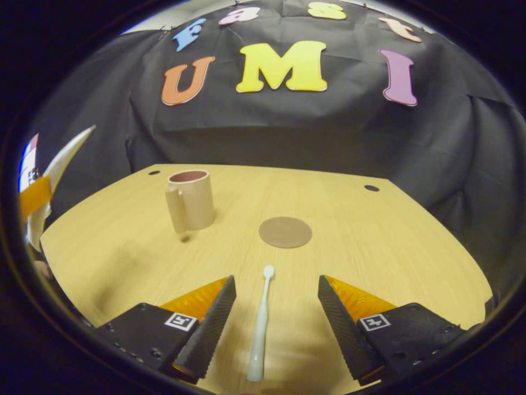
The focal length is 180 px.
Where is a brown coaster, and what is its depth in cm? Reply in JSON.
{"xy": [285, 232], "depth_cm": 29.6}
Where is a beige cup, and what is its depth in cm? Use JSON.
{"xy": [190, 198], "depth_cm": 25.6}
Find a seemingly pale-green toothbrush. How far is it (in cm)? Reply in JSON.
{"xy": [261, 323], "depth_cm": 13.9}
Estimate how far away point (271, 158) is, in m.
0.686
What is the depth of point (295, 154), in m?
0.661
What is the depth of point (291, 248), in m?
0.260
